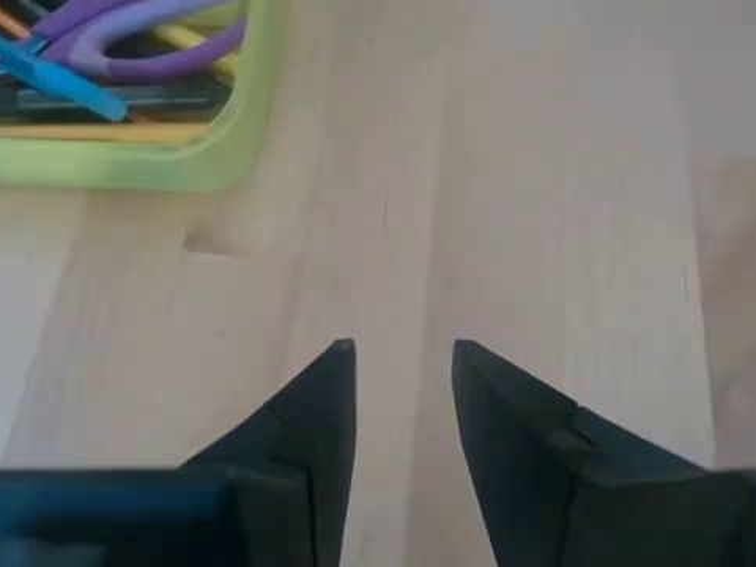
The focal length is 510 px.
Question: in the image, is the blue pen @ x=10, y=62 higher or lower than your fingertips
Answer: higher

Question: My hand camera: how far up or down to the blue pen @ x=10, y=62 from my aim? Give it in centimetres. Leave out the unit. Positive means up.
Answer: +6.8

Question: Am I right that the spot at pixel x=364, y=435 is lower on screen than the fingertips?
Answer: yes

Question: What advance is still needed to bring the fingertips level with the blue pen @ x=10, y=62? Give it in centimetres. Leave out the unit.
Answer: 12.5

